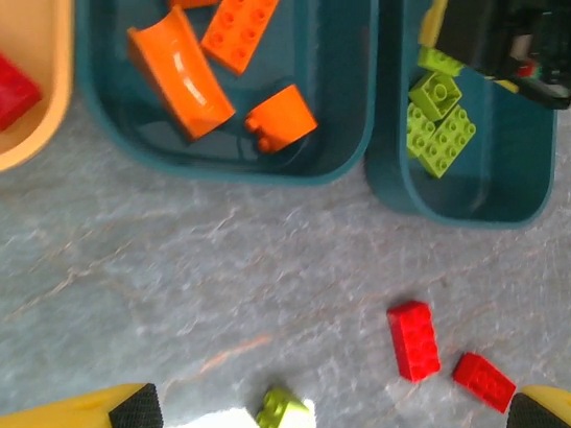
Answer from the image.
Prompt: Vertical offset of the orange brick at (231, 41) w.r.t. gripper axis, gripper frame. No need to be exact. Tell me briefly.
Response: You need 0.08 metres up.

Prompt: How much should the hand move in the plane at right angles to the fingers to point right at the green brick at (451, 138)? No need to be exact. Tell me briefly.
Response: It needs 0.10 metres to the right and 0.00 metres up.

Prompt: Approach-axis distance from fingertips to the red lego at (411, 328), please. No need to be exact. Tell me briefly.
Response: Around 0.21 metres to go.

